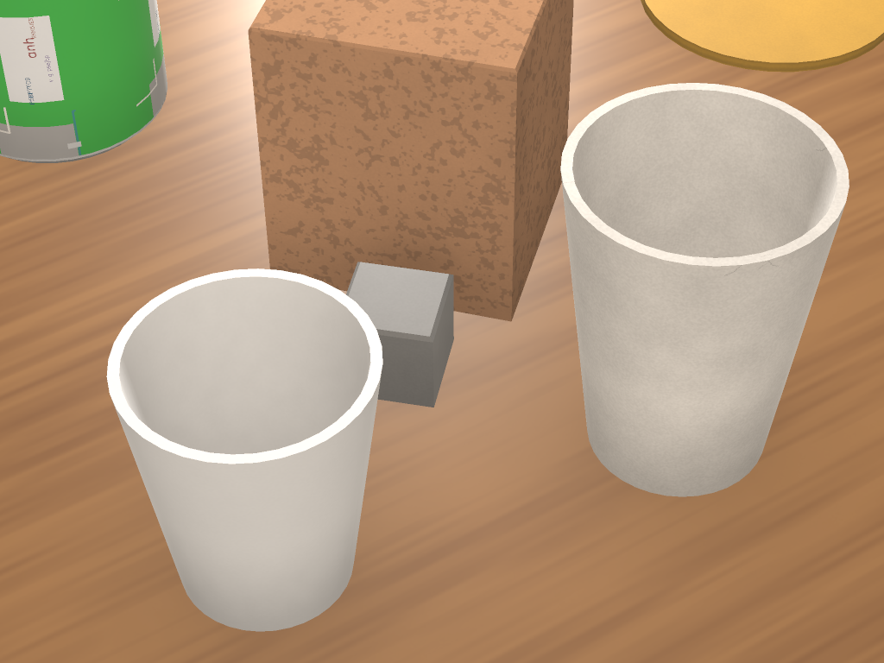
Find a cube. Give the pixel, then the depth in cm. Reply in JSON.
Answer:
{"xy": [407, 327], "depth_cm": 56.0}

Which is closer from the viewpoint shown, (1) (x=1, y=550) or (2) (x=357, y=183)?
(1) (x=1, y=550)

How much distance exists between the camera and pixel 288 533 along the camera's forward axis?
485 millimetres

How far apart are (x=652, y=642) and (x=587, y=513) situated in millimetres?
47

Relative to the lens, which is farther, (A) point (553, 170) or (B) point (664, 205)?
(A) point (553, 170)

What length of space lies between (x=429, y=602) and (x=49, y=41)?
0.224m

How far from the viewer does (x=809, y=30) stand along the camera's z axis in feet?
2.307

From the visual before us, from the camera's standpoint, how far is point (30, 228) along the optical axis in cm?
63.6

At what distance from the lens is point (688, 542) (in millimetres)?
540

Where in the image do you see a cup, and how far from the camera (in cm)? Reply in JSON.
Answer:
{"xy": [246, 398], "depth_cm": 52.7}

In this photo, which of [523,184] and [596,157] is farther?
[523,184]

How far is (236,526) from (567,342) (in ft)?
0.501

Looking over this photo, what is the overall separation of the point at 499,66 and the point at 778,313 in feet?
0.343

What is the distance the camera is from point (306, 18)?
0.554 m

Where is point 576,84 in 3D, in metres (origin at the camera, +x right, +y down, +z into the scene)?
(0.047, -0.086, 0.688)

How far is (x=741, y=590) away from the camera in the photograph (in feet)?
1.731

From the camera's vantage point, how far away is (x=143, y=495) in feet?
1.816

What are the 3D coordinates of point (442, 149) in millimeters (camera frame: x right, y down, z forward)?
(0, -52, 562)

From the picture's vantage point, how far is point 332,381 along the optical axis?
0.514 m
